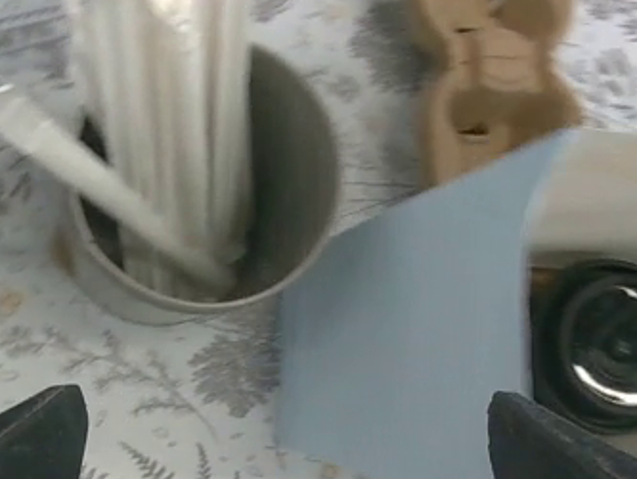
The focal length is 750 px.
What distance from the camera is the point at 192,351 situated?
0.423m

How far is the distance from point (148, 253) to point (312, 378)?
10.9 centimetres

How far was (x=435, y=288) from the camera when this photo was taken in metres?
0.259

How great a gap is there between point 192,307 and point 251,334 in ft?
0.531

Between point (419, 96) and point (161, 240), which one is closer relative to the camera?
point (161, 240)

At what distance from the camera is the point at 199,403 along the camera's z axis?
420 millimetres

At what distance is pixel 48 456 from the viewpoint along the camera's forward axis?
0.409ft

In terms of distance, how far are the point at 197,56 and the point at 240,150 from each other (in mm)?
67

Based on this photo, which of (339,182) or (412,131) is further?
(412,131)

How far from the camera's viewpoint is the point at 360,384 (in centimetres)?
31.8

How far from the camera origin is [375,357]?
0.303 meters

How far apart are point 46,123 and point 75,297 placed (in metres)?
0.193

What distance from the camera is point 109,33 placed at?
0.768 ft

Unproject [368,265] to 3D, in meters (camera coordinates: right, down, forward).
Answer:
(0.021, 0.011, 0.319)

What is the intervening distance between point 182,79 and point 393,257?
0.105 meters

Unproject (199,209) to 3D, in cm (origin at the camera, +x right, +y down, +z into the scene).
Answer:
(-5.1, -1.2, 32.4)

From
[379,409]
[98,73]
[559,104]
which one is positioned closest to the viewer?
[98,73]

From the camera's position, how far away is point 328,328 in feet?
1.175

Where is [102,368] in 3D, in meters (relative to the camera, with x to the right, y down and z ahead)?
(-0.119, 0.071, 0.405)

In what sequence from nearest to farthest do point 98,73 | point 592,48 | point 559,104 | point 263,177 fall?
point 98,73
point 263,177
point 559,104
point 592,48

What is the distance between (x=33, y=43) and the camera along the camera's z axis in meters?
0.419

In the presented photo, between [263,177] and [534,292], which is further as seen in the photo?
[534,292]

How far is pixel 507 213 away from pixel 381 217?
0.332 feet
